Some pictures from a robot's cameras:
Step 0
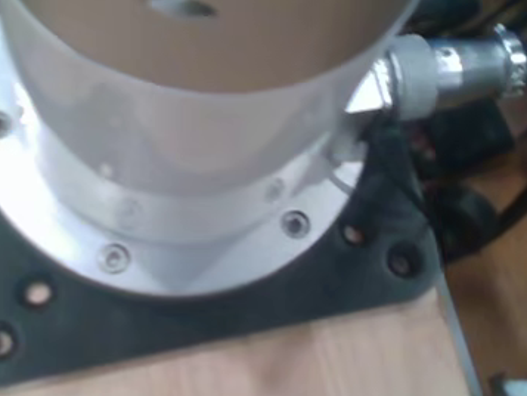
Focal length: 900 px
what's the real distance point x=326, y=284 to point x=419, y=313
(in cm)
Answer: About 4.1 cm
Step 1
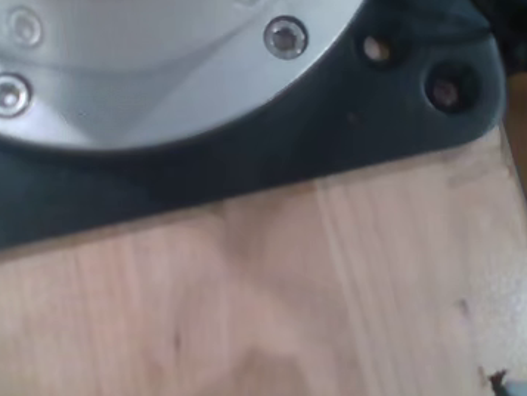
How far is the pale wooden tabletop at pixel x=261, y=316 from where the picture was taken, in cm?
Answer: About 18.5 cm
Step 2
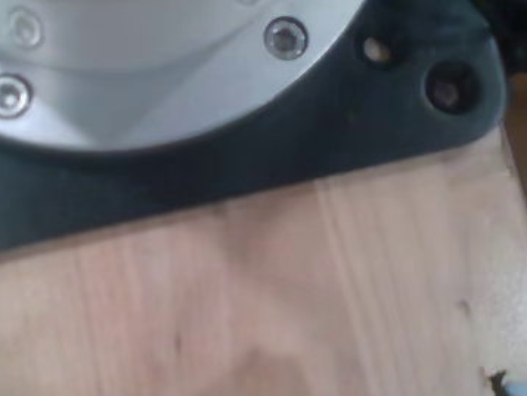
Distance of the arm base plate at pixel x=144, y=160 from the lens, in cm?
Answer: About 16.8 cm
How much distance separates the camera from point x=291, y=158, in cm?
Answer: About 18.5 cm
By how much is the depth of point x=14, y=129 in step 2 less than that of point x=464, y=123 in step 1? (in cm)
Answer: 2.7 cm
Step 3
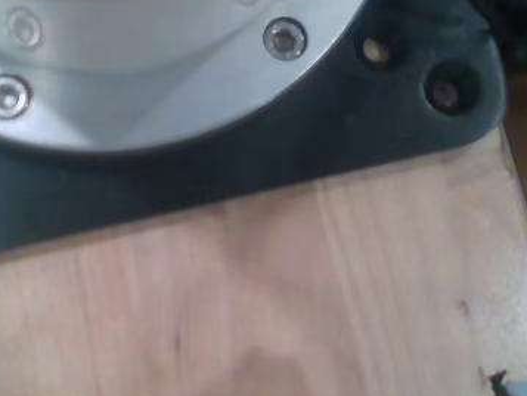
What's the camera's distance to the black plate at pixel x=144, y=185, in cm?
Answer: About 16.7 cm
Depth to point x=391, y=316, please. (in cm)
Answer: About 18.8 cm
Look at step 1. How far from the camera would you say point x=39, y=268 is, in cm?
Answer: About 18.0 cm
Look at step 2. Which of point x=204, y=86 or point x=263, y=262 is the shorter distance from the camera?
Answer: Point x=204, y=86
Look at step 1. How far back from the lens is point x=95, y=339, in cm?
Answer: About 18.0 cm
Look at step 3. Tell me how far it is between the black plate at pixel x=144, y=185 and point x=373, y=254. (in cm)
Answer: About 5.2 cm
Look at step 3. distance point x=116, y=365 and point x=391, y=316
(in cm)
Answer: About 5.7 cm
